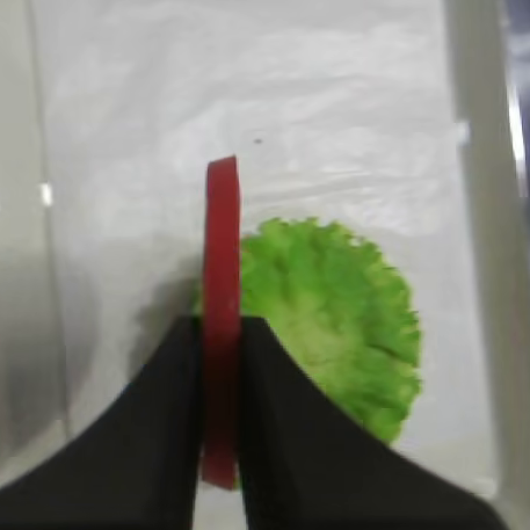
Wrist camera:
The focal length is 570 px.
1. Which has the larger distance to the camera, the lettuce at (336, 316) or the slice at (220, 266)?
the lettuce
